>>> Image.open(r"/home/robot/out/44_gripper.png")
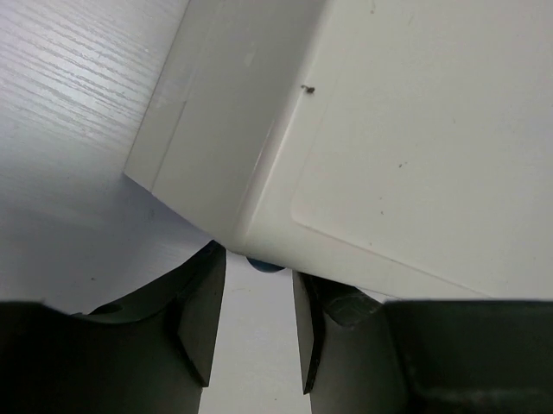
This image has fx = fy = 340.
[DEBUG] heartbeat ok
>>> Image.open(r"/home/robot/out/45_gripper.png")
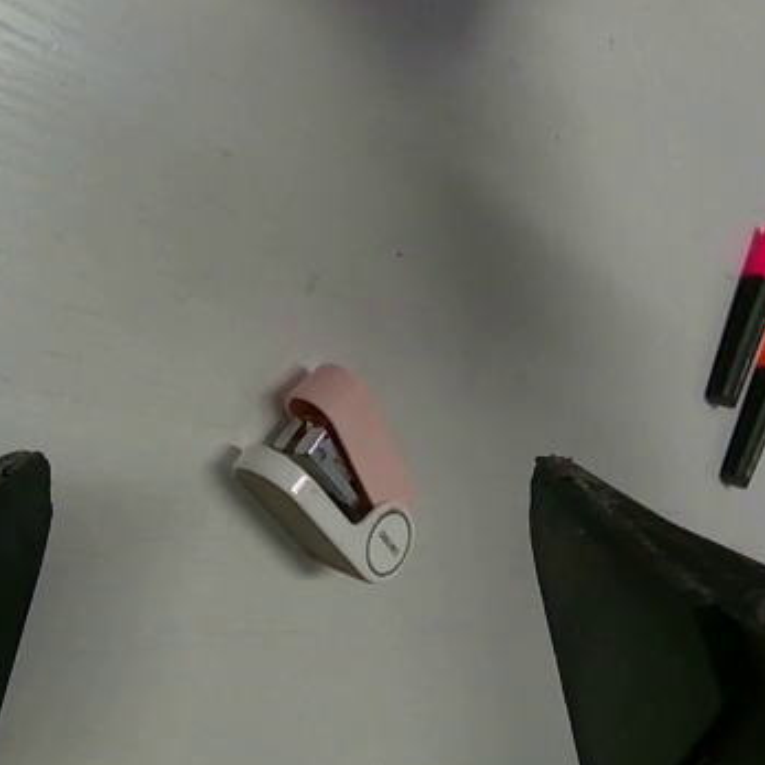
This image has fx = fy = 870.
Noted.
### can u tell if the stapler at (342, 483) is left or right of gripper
right

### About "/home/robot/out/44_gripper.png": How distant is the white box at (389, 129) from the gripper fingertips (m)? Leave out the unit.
0.080

